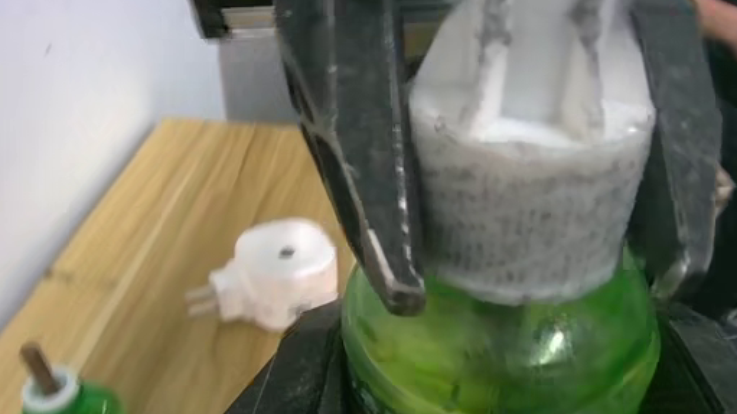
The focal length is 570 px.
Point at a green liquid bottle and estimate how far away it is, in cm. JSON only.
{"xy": [498, 410], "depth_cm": 6.0}
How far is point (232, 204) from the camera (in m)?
0.420
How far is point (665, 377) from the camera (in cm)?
7.1
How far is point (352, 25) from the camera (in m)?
0.062
